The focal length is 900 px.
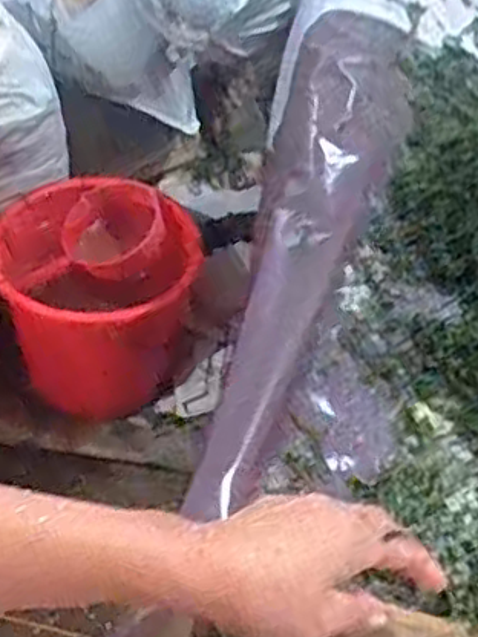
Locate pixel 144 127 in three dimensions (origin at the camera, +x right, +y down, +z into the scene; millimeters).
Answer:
(-179, -354, 1705)

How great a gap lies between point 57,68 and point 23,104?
0.19 metres

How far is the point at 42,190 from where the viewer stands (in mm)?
1545

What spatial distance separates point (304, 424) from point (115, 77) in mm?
1029

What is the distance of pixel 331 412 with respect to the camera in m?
0.79

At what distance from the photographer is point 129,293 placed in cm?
158.6

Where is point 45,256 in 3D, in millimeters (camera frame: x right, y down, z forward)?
(-333, -106, 1532)

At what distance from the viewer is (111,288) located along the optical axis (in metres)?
1.57

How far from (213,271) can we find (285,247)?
69.3 centimetres

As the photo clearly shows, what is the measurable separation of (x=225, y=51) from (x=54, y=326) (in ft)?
1.82

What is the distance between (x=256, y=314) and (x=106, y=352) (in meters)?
0.73

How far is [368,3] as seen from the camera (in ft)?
4.16

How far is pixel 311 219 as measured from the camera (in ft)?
3.06

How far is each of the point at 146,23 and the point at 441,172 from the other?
72.9 centimetres

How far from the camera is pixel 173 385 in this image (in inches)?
63.68

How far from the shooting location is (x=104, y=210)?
1537 mm

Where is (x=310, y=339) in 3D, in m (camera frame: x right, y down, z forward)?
(0.063, 0.020, 0.836)

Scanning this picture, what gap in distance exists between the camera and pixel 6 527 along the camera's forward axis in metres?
0.37
